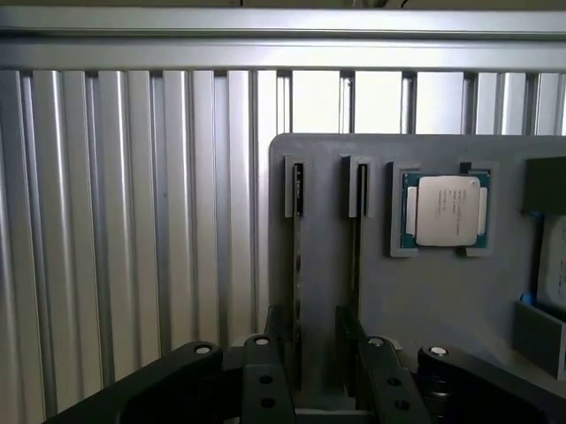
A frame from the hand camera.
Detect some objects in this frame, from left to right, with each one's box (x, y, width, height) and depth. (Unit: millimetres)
1. gray plastic tray: [270, 134, 296, 274]; 227 mm
2. silver CPU processor: [405, 175, 82, 71]; 208 mm

